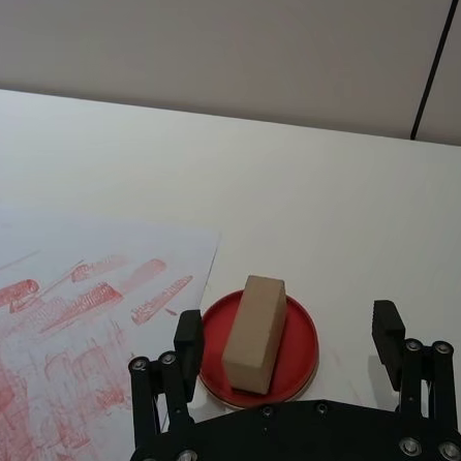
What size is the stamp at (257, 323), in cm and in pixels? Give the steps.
Physical size ≈ 5.5 cm
Endpoints: (241, 390), (269, 278)
Apparent size = √((269 − 241)² + (390 − 278)²) = 115 px
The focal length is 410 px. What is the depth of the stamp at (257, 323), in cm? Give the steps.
Depth = focal length × physical size ÷ apparent size = 410 × 5.5 ÷ 115 = 19.6 cm
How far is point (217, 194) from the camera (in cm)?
30.5
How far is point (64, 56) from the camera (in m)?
0.368
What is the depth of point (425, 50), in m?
0.298
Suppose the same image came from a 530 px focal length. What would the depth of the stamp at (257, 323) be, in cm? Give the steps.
Depth = focal length × physical size ÷ apparent size = 530 × 5.5 ÷ 115 = 25.3 cm
